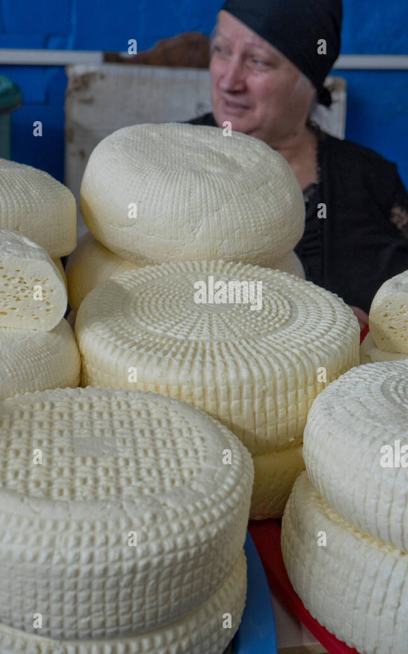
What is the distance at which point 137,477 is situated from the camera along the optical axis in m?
0.68

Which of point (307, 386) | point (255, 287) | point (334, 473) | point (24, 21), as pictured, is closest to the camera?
point (334, 473)

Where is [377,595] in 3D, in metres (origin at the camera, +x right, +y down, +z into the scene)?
(0.15, 0.23, 0.69)

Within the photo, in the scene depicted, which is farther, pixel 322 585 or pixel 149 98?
pixel 149 98

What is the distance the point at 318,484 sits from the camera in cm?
75

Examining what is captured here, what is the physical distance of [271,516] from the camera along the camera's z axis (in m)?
0.94

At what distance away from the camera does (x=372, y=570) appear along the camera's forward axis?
2.29 feet

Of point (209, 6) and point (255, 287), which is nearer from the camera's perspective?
point (255, 287)

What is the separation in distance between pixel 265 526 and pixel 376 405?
10.1 inches

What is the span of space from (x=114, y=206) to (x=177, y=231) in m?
0.09

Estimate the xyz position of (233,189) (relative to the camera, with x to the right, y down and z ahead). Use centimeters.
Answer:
(4, -19, 108)

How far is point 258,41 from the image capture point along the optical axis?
1941 millimetres

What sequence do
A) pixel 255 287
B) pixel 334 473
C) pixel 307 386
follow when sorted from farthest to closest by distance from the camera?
1. pixel 255 287
2. pixel 307 386
3. pixel 334 473

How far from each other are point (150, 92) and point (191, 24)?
0.20 meters

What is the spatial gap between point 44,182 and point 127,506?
0.57 m

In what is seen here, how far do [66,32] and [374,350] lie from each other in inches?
52.6

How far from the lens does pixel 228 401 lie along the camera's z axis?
0.84m

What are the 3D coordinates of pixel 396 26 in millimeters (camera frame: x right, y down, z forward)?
(503, -786, 2060)

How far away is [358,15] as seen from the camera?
2034 mm

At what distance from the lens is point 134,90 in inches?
80.1

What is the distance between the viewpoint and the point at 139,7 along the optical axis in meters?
1.97

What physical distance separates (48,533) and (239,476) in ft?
0.60

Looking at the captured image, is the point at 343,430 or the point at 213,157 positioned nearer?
the point at 343,430
